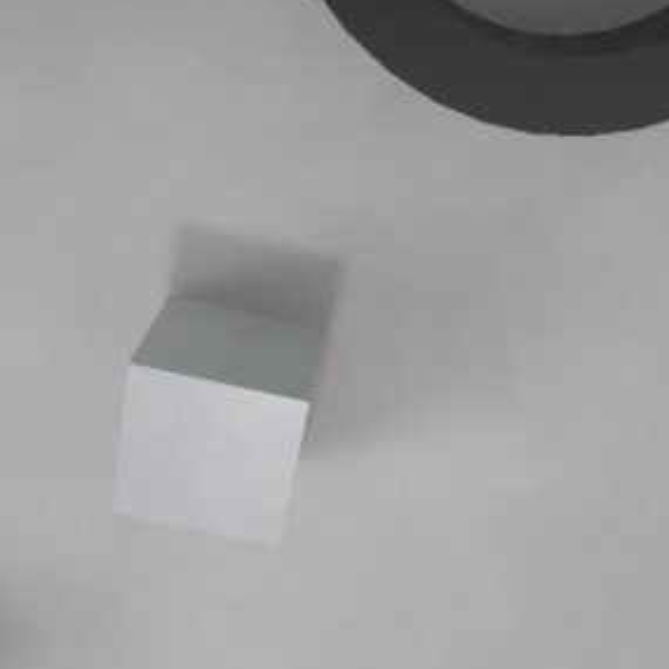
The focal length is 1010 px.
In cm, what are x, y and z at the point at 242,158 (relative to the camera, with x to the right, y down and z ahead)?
(-1.7, -3.4, 20.1)

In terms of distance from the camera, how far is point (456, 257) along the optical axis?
20.5 centimetres

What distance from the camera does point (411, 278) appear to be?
0.208 metres

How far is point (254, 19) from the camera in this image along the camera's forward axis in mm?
191

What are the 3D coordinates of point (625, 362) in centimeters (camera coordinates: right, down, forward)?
(6.2, 0.6, 21.1)

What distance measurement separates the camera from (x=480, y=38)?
165 millimetres

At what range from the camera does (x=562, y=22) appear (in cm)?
18.6

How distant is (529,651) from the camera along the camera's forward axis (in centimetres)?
24.5

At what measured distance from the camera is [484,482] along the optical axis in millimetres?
226

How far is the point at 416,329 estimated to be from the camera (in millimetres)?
213

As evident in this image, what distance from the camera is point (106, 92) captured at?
199 mm

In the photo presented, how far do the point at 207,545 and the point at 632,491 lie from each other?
101 millimetres

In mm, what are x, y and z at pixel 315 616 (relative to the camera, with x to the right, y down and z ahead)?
(-5, 70, 246)
